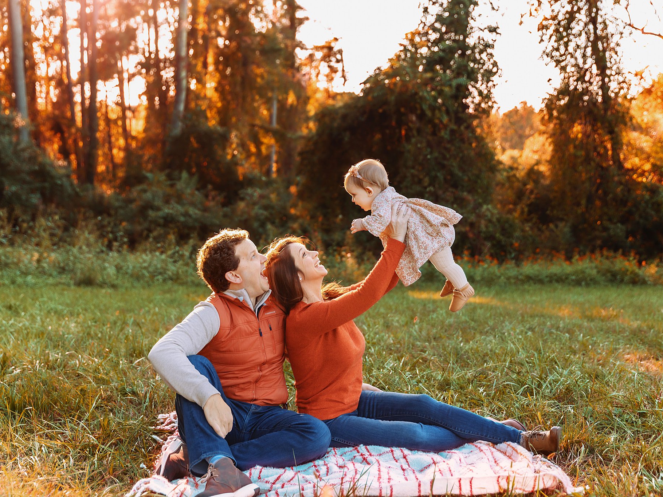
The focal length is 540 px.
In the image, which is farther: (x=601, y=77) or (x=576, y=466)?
(x=601, y=77)

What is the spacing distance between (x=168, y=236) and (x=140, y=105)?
1480 centimetres

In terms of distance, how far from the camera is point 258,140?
20665 millimetres

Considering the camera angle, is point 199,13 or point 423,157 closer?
point 423,157

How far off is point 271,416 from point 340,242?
10980 mm

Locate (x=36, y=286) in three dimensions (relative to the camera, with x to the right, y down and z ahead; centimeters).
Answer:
(-487, 63, 909)

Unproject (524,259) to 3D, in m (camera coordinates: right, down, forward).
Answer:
(4.71, 0.26, 13.19)

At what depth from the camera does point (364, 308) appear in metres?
2.70

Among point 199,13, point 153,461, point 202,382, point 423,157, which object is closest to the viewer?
point 202,382

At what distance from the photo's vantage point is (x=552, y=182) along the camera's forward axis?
14.8 m

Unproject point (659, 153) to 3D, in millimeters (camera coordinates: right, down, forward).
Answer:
(8873, -2569, 14521)

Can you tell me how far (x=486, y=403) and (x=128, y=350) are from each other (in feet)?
9.78

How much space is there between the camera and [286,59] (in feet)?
62.0

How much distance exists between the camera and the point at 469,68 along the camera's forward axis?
1282cm

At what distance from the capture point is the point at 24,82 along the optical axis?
52.7ft

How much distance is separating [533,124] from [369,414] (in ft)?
101

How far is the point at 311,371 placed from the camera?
2956mm

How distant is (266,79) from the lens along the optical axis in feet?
63.5

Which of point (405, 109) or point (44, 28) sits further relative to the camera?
point (44, 28)

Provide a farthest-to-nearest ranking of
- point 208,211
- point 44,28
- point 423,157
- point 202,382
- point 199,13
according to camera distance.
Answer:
point 44,28, point 199,13, point 208,211, point 423,157, point 202,382

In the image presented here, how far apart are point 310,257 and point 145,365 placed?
2.16m

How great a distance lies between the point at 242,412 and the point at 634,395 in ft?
8.29

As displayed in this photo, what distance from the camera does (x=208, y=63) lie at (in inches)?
814
